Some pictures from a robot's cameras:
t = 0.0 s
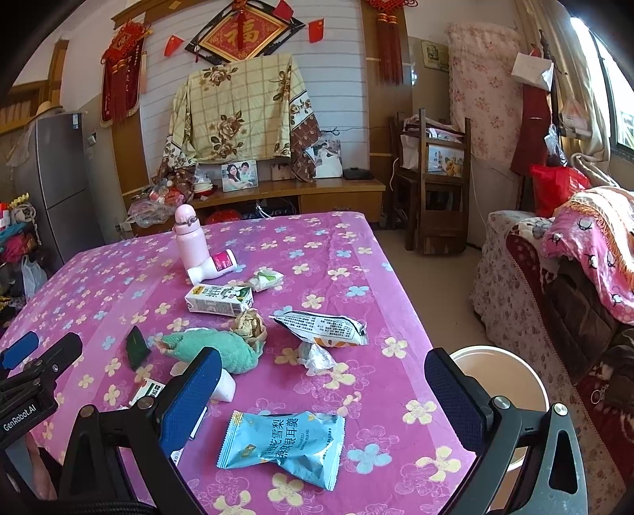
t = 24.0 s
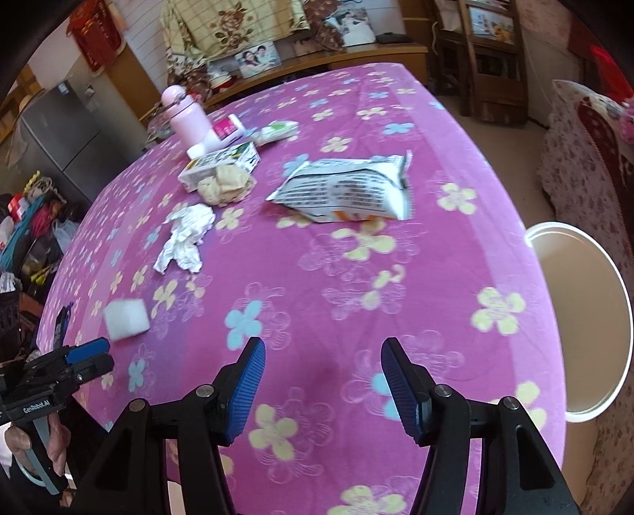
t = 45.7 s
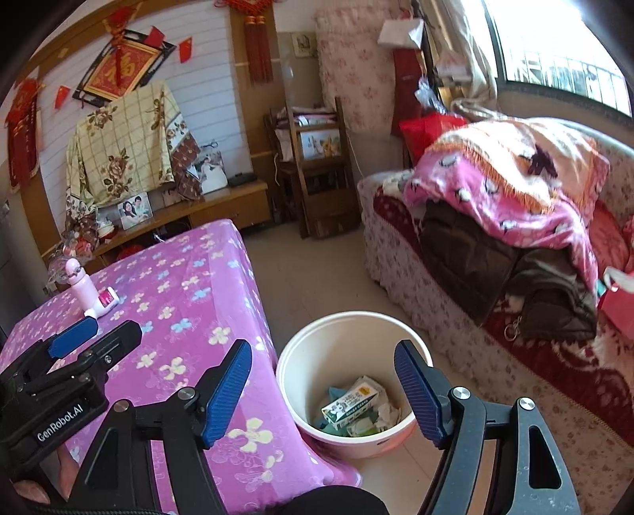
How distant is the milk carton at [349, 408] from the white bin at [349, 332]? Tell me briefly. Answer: Roughly 160 millimeters in a straight line.
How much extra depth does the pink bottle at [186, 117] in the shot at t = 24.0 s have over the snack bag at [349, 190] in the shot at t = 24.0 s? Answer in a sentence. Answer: Depth difference is 134 millimeters.
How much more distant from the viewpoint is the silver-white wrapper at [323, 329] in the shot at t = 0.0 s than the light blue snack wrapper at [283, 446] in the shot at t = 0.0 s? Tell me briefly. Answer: 109 millimeters, approximately.
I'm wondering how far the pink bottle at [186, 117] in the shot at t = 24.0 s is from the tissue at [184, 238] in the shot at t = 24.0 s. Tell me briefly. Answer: Straight line: 289 millimeters.
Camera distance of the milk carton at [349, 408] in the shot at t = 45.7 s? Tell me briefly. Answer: 451 millimeters from the camera.
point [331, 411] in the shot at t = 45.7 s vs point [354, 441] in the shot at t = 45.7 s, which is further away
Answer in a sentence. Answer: Point [331, 411] in the shot at t = 45.7 s is further away.
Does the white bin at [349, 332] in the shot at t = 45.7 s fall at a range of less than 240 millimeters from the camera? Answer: no
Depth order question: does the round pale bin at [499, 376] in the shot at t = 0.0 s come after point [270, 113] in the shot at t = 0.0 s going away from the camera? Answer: no
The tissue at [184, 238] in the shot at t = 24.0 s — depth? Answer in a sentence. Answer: It's roughly 225 millimeters from the lens.
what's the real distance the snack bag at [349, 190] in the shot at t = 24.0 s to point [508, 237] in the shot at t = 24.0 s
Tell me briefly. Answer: Approximately 138 millimeters.
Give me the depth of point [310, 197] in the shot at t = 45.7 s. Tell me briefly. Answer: Close to 1414 millimeters.
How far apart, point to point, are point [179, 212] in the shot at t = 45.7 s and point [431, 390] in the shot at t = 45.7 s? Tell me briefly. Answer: Approximately 1634 millimeters.
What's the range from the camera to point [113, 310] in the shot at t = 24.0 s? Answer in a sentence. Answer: The camera is 196 millimeters from point [113, 310] in the shot at t = 24.0 s.
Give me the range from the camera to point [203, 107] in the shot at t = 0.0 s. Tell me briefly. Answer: Estimated at 1201 millimeters.
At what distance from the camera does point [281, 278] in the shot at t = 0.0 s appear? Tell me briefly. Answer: Looks like 474 millimeters.
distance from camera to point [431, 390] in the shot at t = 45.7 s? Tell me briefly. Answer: Maybe 75 millimeters.
